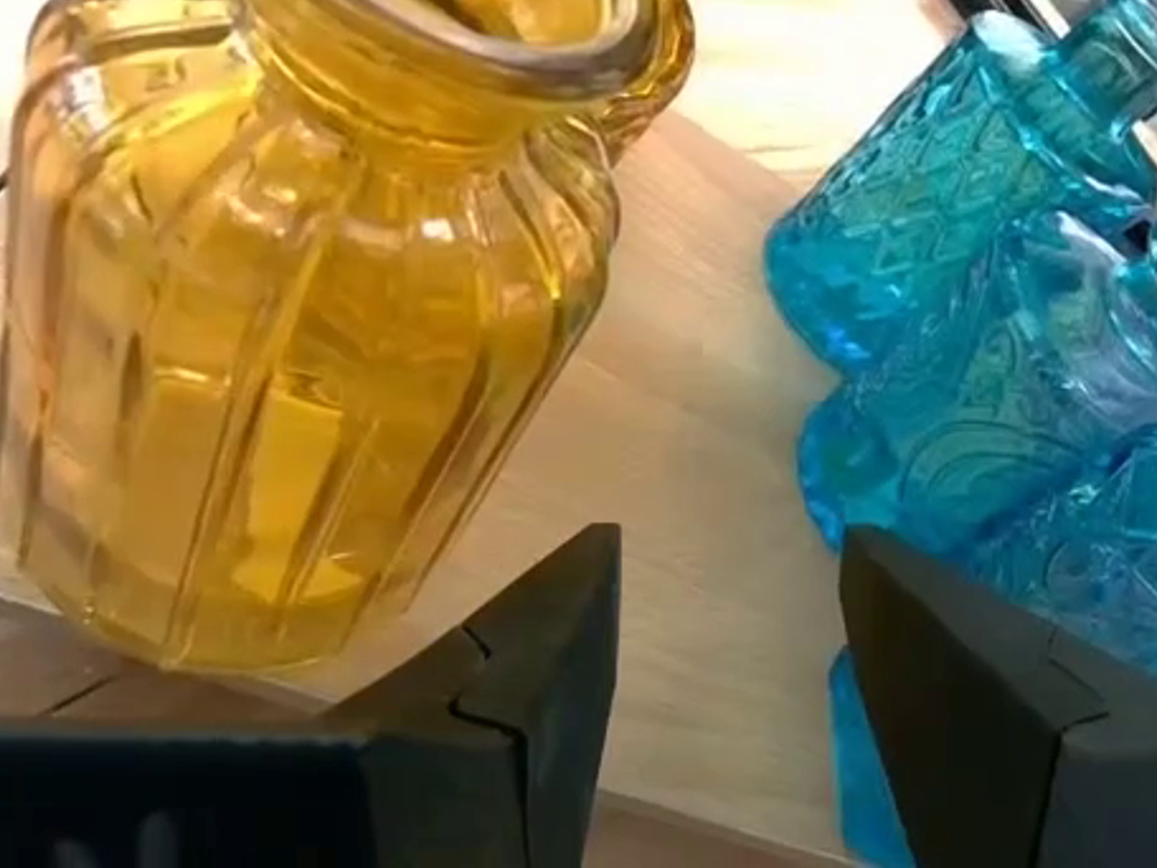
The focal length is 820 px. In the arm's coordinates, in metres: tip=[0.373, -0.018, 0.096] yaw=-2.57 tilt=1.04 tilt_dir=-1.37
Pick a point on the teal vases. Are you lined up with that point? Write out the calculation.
Teal vases: pixel (1044, 389)
Going straight down, the gripper lands at: (549, 676)
Error right in the image ≈ 0.058 m
Error up in the image ≈ 0.041 m
Image right, in the arm's axes = (cos(yaw), sin(yaw)) = (cos(-2.57), sin(-2.57)) = (-0.841, -0.541)
Image up, in the arm's axes = (-sin(yaw), cos(yaw)) = (0.541, -0.841)
Move = error right × image right + error up × image up = 0.058 × (-0.841, -0.541) + 0.041 × (0.541, -0.841) = (-0.027, -0.066) m
Goal = tip + move = (0.373, -0.018) + (-0.027, -0.066) = (0.346, -0.084) m
Length of the move = √((-0.027)² + (-0.066)²) = 0.071 m
Lined up (within 0.02 m)? 0.071 ≥ 0.02, so no
